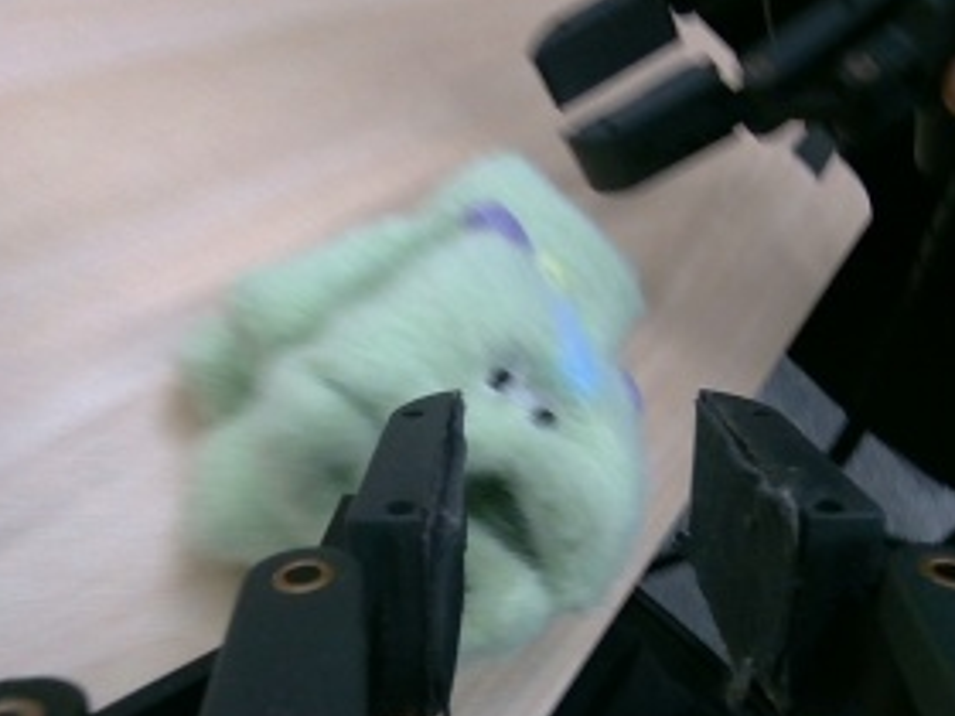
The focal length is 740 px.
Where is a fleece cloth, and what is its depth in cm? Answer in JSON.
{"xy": [475, 298], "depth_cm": 13.6}
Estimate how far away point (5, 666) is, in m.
0.119
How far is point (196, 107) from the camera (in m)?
0.197
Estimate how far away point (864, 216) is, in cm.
37.4
